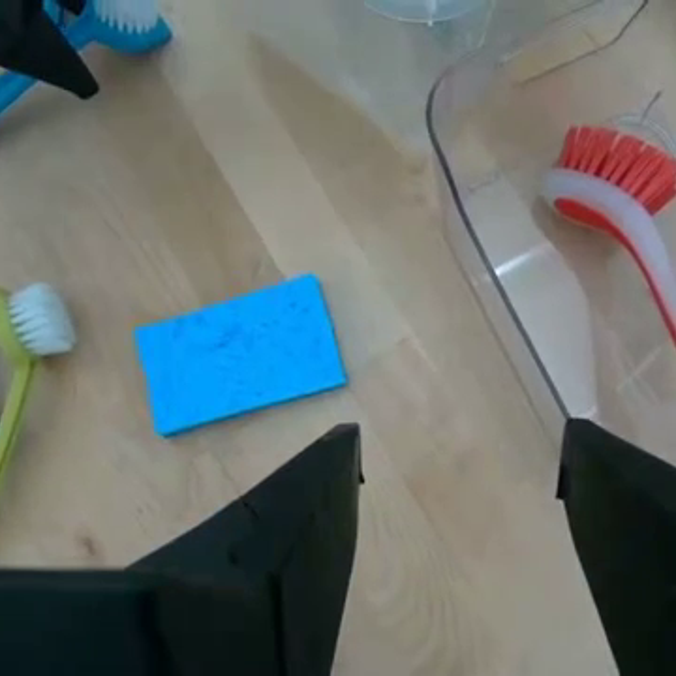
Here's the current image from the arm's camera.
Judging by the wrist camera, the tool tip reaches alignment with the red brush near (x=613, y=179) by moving up.
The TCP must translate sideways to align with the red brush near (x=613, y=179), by 100 mm to the right.
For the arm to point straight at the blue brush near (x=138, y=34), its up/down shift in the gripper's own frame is 102 mm up.
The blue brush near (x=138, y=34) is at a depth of 358 mm.
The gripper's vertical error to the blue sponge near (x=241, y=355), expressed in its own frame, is 64 mm down.
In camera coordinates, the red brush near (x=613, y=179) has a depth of 308 mm.
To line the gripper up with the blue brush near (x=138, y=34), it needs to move 165 mm to the left.
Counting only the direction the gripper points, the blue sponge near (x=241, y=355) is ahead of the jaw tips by 202 mm.
